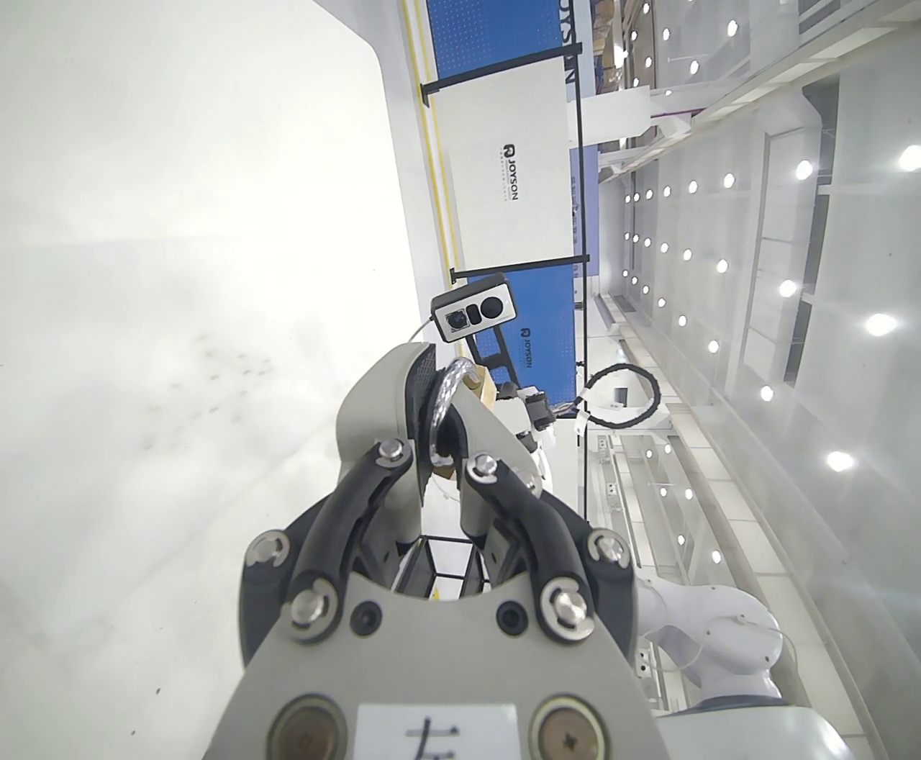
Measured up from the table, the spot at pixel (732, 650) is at 0.485 meters.
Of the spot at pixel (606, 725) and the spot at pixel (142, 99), the spot at pixel (606, 725) is higher.
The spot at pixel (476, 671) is 0.239 meters above the table.
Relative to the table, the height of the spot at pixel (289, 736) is 0.214 meters.
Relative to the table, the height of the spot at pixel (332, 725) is 0.220 meters.
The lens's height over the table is 0.250 meters.
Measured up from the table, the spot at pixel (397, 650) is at 0.226 meters.
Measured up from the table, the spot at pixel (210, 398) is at 0.000 meters.
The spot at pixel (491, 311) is 0.204 meters above the table.
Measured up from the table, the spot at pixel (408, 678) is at 0.229 meters.
